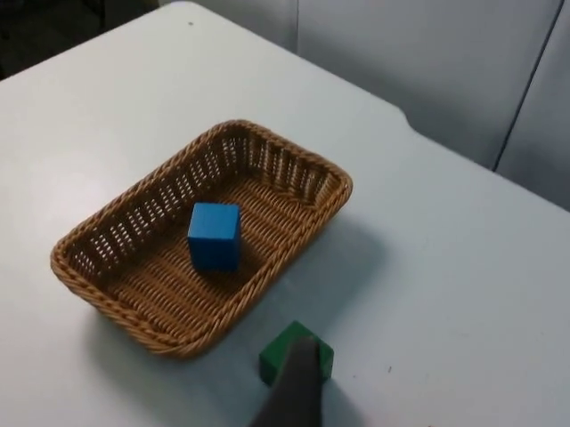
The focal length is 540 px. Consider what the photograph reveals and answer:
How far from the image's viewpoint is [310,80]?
0.862 metres

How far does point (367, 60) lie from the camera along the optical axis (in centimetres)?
87.1

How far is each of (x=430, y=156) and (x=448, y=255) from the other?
175 millimetres

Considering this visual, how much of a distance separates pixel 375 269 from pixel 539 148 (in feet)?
1.021

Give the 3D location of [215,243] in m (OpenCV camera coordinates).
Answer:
(-0.071, 0.015, 0.562)

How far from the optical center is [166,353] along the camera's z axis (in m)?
0.468

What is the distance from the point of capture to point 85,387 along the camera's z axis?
1.703ft

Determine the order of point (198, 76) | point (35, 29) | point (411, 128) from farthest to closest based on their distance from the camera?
point (35, 29) → point (198, 76) → point (411, 128)

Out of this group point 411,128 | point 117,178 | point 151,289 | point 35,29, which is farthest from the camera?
point 35,29

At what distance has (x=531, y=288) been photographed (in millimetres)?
608

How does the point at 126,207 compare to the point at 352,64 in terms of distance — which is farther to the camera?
the point at 352,64

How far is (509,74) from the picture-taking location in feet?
2.346

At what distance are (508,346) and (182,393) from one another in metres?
0.331

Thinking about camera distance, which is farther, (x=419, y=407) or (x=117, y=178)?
(x=117, y=178)

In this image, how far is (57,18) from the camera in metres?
2.374

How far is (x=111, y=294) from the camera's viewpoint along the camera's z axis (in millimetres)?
575

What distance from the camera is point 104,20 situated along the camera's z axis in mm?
2171

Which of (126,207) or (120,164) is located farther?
(120,164)

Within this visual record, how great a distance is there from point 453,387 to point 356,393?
9.5 centimetres

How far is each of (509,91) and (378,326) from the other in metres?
0.383

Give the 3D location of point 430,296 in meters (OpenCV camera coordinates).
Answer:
(0.161, 0.074, 0.597)

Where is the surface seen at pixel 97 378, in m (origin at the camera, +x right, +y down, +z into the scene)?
(-0.179, 0.144, 0.525)

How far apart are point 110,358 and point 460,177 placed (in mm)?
486
